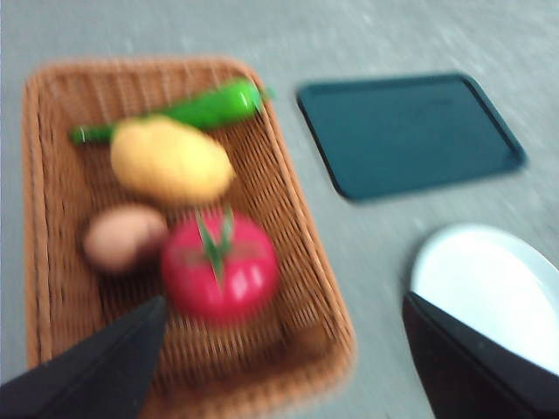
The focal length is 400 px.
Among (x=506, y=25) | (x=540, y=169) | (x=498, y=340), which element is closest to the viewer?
(x=498, y=340)

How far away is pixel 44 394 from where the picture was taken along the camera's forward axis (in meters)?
0.073

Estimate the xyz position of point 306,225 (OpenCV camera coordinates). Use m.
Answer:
(0.016, 0.012, 0.312)

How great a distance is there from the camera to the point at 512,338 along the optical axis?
374 millimetres

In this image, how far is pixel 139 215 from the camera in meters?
0.300

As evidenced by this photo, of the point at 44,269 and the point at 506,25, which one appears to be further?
the point at 506,25

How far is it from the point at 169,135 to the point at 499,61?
0.544 metres

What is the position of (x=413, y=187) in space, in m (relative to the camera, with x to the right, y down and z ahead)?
(0.141, -0.025, 0.439)

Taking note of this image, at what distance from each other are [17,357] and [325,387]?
0.709 feet

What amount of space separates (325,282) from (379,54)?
15.40 inches

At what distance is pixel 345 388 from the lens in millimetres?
321

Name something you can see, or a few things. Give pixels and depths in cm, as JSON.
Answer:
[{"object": "tomato", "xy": [220, 269], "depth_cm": 26.2}, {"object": "green chili", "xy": [204, 107], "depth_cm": 35.6}, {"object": "basket", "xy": [51, 219], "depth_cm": 27.6}, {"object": "yellow-orange fruit", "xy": [171, 162], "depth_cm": 30.9}]

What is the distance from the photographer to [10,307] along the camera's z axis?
29.5 centimetres

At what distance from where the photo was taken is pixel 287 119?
1.487 ft

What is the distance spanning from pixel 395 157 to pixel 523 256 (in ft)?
0.552

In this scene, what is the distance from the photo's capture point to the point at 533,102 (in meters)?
0.582

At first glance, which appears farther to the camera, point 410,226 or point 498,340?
point 410,226

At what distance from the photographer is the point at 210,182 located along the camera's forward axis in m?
0.323
